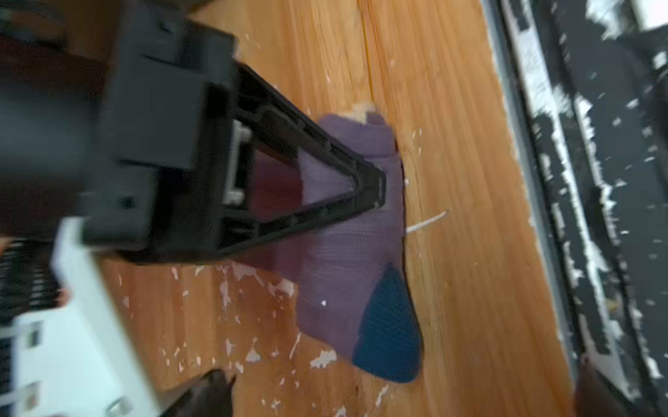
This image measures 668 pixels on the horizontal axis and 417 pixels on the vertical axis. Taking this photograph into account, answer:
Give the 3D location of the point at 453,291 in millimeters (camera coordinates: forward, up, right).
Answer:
(171, -36, 56)

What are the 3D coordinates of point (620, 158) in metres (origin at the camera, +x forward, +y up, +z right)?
(0.129, 0.018, 0.111)

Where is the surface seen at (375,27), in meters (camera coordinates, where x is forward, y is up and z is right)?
(0.200, 0.094, 0.024)

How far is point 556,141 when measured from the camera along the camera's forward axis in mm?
144

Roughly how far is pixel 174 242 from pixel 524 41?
156 mm

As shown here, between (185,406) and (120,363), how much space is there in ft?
0.138

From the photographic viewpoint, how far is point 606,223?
13.3 cm

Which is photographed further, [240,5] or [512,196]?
[240,5]

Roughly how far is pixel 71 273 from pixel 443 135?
14.4cm

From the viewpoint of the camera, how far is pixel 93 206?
10.4 cm

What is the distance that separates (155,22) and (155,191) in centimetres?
4.4

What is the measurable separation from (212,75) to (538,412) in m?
0.167

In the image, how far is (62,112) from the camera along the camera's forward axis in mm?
116

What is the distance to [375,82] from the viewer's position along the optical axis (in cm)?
20.0

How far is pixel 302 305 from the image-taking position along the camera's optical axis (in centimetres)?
17.4

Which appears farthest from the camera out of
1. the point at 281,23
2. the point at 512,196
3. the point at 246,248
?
the point at 281,23

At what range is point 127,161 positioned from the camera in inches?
4.13

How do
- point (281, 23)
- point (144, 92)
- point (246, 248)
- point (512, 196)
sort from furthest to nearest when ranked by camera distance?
point (281, 23) → point (512, 196) → point (246, 248) → point (144, 92)

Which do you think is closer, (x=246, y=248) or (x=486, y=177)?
(x=246, y=248)

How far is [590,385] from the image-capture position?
82mm

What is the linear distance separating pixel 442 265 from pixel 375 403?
0.076 metres

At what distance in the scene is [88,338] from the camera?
0.123 m

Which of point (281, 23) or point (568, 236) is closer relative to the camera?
point (568, 236)
